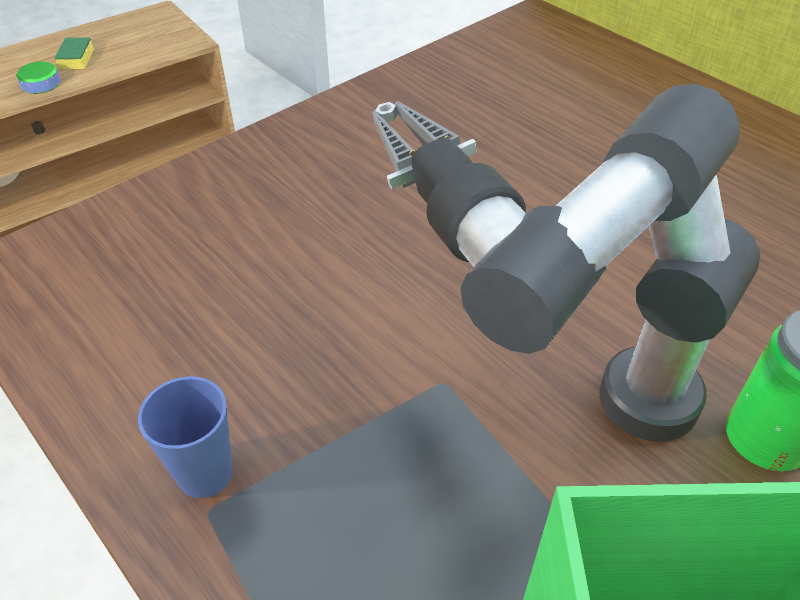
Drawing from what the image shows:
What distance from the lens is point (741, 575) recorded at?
0.56 m

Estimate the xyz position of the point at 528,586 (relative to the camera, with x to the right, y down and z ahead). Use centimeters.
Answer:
(9.8, 21.8, 57.8)

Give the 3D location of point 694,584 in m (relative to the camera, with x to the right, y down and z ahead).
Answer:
(0.221, 0.214, 0.570)

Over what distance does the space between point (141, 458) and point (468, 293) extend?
15.35 inches

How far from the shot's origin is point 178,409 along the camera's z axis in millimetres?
696

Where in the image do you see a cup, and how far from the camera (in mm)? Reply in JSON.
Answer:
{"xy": [186, 423], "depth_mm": 711}

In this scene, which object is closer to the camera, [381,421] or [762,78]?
[381,421]

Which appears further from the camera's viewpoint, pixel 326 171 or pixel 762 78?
pixel 762 78

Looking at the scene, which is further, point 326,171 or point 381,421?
point 326,171

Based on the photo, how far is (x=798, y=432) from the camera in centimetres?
67.6

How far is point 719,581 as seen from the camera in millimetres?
567

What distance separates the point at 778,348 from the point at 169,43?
160.2 cm

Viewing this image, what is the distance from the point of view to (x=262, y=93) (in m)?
2.94

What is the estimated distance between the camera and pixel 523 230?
1.800 ft

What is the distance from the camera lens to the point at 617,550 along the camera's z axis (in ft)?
1.72

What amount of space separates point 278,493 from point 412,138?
0.59 metres

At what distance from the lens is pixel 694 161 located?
54.2 cm

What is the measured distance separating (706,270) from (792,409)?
16.3 cm
